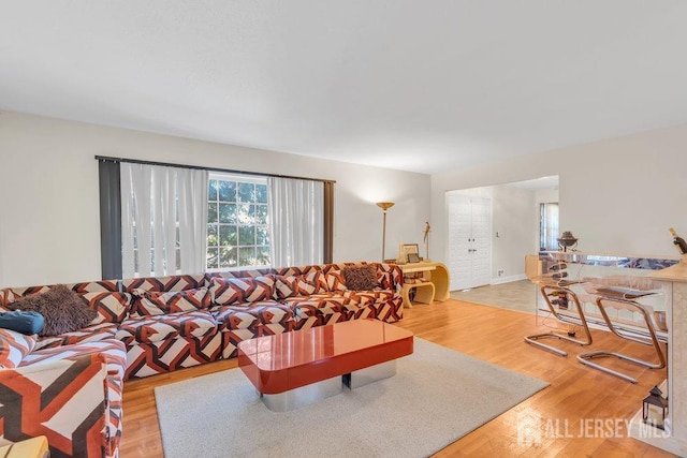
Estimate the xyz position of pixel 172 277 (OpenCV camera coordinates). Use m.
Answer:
(-1.87, 0.53, 3.35)

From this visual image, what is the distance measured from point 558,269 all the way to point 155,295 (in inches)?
177

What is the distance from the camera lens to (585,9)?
1.52m

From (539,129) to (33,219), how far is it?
5243 mm

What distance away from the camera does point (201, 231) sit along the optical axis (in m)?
3.74

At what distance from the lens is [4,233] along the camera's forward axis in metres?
2.83

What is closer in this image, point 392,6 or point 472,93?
point 392,6

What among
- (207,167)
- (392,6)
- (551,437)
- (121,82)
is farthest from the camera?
(207,167)

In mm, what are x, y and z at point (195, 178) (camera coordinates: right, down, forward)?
(-1780, -609, 3707)

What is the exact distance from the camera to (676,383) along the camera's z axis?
1.72m

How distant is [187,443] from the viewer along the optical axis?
5.90 ft

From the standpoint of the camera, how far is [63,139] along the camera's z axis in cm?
307

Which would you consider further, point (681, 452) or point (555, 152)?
point (555, 152)

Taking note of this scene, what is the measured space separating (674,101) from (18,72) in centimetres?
512

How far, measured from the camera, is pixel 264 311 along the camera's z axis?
10.4 ft

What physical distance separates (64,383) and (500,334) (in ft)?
12.8

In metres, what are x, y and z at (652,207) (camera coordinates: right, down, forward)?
(3.43, -0.24, 3.41)

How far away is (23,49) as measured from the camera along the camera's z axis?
1839 millimetres

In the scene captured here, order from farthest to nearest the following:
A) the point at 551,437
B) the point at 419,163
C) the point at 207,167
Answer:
the point at 419,163 → the point at 207,167 → the point at 551,437

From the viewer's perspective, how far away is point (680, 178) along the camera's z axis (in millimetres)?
3246

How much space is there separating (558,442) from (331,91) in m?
2.78

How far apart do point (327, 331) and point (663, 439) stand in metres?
2.23

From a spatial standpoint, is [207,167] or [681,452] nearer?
[681,452]
